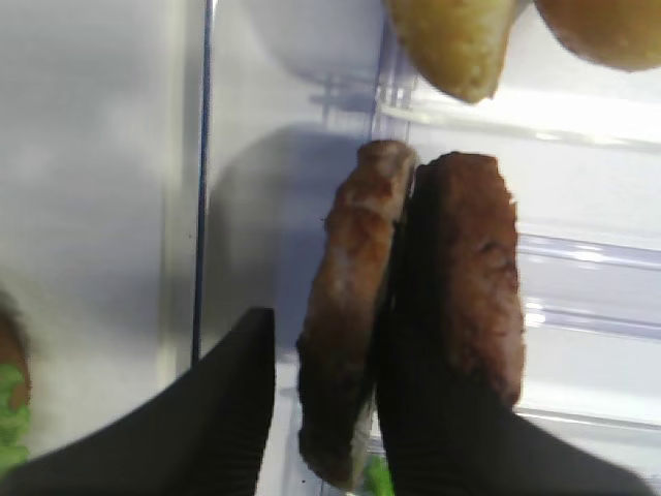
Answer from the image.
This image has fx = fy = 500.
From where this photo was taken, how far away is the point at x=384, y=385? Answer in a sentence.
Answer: In camera coordinates, the point at x=384, y=385 has a depth of 110mm.
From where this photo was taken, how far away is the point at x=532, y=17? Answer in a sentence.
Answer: In camera coordinates, the point at x=532, y=17 has a depth of 164mm.
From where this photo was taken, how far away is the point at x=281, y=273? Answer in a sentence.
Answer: In camera coordinates, the point at x=281, y=273 has a depth of 196mm.
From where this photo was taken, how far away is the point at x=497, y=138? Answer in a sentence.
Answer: In camera coordinates, the point at x=497, y=138 has a depth of 176mm.
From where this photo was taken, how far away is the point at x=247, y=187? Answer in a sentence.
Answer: In camera coordinates, the point at x=247, y=187 has a depth of 186mm.
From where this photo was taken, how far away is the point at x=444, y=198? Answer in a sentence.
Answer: In camera coordinates, the point at x=444, y=198 has a depth of 113mm.
